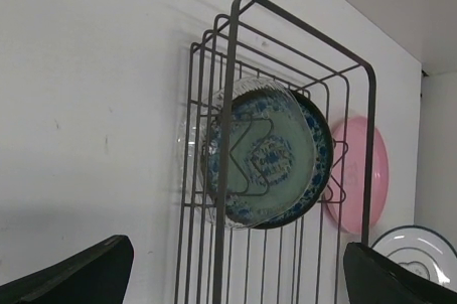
The fingertips would draw even with the dark teal patterned round plate at (315,119) after a forward move of 242 mm.
The side of the gripper that the dark teal patterned round plate at (315,119) is on is the right.
